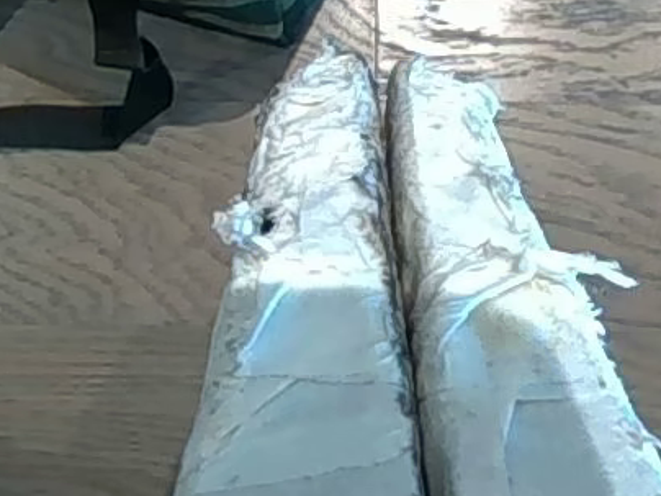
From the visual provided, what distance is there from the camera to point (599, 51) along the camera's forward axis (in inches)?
22.79

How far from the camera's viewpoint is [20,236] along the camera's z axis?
1.904 feet

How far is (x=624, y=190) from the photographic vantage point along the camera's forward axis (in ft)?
1.904

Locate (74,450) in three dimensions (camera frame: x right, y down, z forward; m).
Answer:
(-0.141, 0.111, 0.584)

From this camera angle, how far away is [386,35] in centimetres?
57.8

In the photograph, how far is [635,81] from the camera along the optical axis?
1.900 feet

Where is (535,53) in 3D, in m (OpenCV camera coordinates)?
(0.113, -0.108, 0.579)

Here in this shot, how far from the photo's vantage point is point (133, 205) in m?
0.581

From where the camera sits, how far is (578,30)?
57.9 cm

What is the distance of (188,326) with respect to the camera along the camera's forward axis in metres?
0.584

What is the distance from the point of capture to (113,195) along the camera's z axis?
58.0 centimetres

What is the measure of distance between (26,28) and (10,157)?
7.3cm

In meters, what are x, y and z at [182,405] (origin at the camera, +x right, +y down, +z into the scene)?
(-0.082, 0.086, 0.587)
